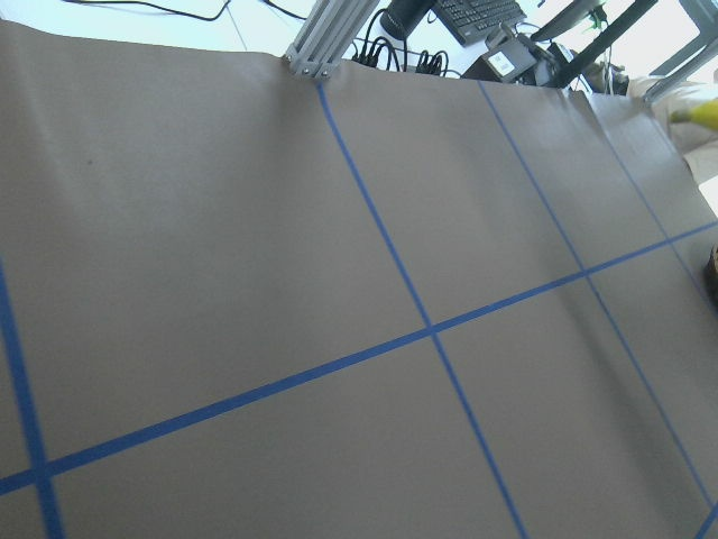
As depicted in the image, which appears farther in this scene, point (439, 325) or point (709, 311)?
point (709, 311)

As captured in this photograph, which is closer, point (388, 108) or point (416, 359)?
point (416, 359)

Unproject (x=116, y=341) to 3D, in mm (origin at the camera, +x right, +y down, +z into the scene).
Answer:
(-193, 56, 413)

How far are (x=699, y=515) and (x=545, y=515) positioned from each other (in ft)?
1.090

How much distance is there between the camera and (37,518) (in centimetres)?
33.7

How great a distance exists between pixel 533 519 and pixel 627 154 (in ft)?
3.133

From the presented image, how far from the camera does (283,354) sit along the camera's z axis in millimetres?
490

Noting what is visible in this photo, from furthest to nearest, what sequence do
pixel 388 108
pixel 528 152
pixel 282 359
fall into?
pixel 528 152 > pixel 388 108 > pixel 282 359

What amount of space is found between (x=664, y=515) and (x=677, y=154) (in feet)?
3.549

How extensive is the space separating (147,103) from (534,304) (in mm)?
559

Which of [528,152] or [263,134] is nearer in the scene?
[263,134]

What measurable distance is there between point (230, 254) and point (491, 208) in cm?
44.6

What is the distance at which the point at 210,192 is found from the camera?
20.75 inches

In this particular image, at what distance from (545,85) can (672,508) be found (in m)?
0.997

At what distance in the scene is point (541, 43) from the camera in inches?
56.84

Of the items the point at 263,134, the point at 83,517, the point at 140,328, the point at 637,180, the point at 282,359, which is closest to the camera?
the point at 83,517

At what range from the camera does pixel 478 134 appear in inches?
34.43

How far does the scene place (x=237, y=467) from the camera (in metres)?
0.421

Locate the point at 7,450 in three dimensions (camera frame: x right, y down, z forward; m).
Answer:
(-0.234, 0.119, 0.344)

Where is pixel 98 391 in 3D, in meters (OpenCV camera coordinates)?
(-0.196, 0.090, 0.390)

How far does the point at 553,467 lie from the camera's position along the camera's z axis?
61.9cm

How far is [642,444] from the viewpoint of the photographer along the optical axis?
0.738 m

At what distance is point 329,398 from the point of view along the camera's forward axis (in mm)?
495
